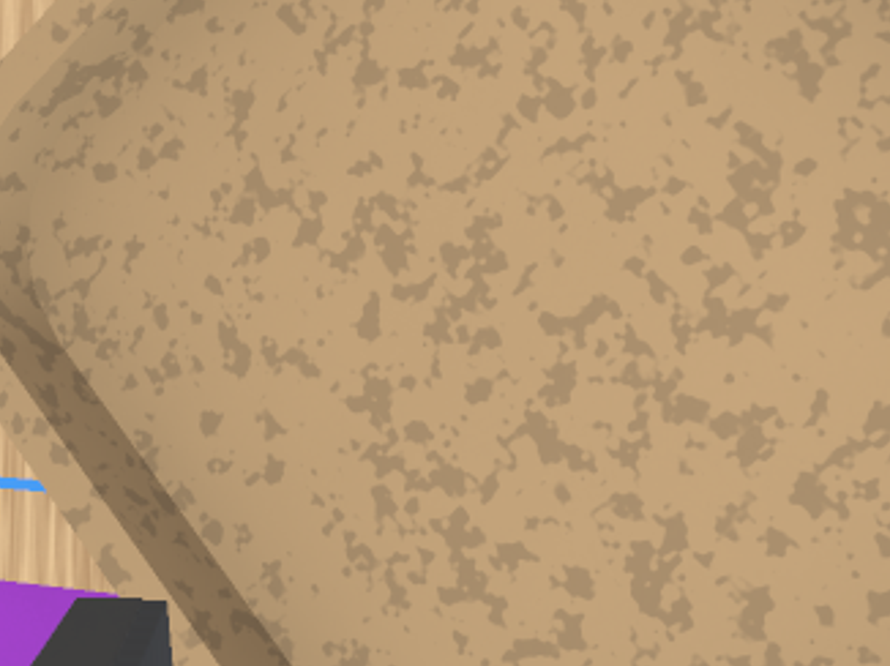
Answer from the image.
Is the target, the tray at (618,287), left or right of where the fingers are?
right

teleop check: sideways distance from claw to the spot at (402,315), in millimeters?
20 millimeters left

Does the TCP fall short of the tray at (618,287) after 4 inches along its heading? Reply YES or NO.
NO

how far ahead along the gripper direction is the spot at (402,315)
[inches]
2.5 inches

